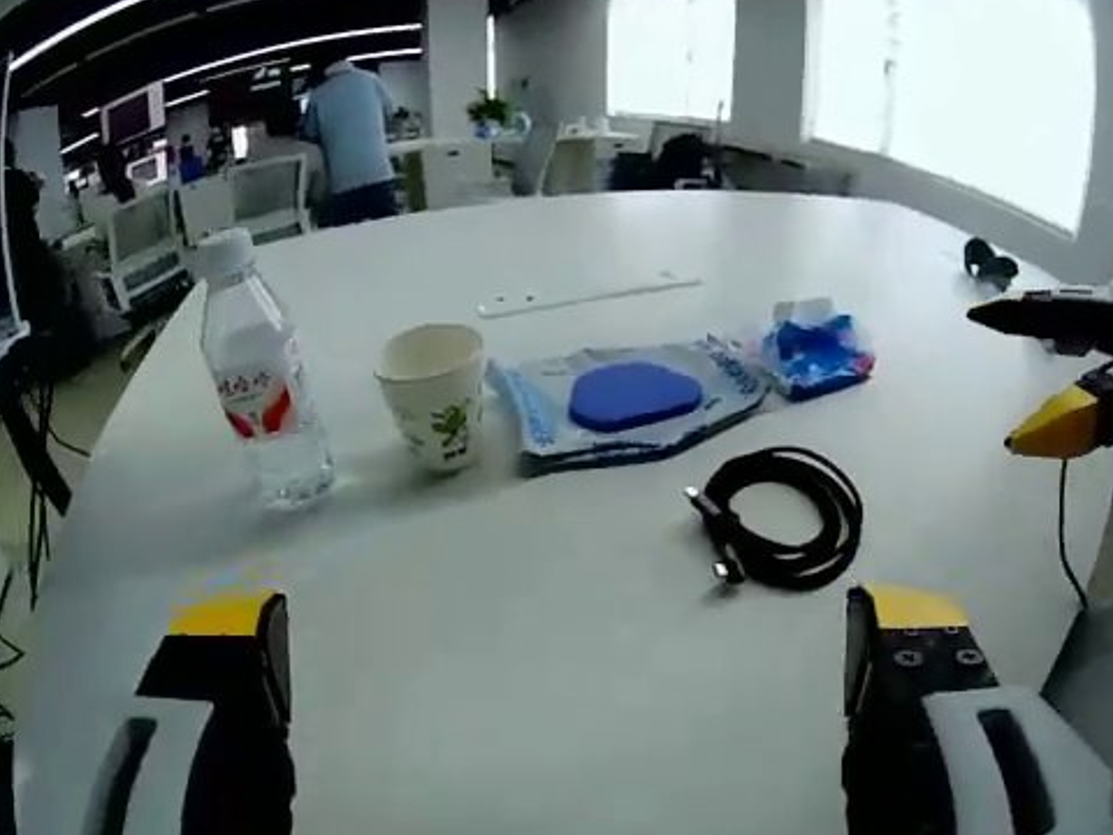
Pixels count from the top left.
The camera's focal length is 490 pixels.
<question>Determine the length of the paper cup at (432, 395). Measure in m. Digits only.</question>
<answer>0.098</answer>
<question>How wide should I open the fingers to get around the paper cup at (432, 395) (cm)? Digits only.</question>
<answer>6.0</answer>
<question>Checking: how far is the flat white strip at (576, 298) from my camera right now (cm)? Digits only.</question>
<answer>56.6</answer>
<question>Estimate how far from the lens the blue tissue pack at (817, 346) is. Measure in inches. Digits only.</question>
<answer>17.0</answer>
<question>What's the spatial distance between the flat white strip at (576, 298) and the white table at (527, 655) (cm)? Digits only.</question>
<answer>42.8</answer>
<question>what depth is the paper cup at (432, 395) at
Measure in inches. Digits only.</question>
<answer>11.0</answer>
